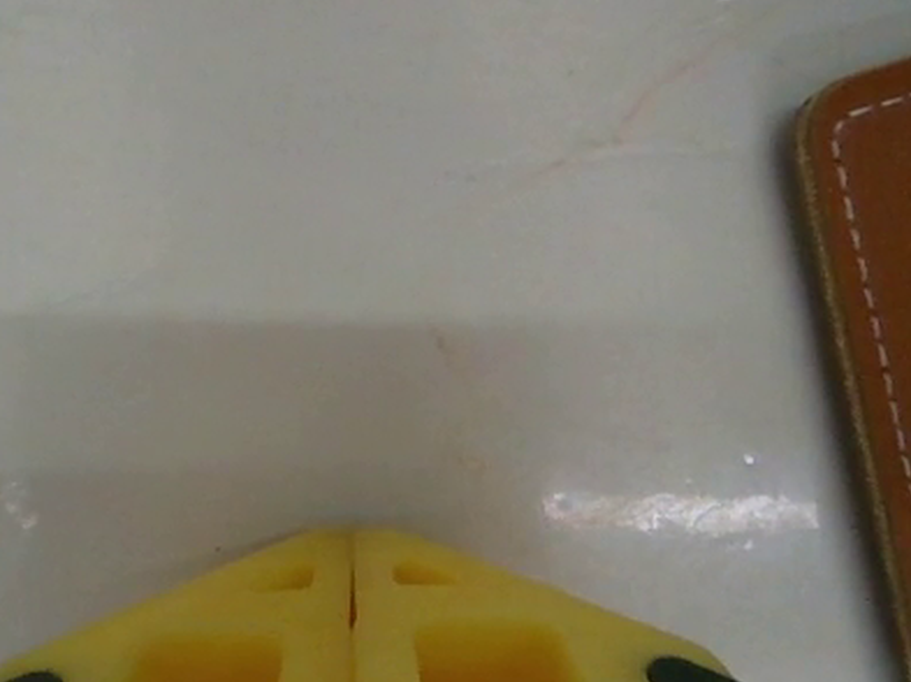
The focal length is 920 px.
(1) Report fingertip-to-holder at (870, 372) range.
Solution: around 54 mm
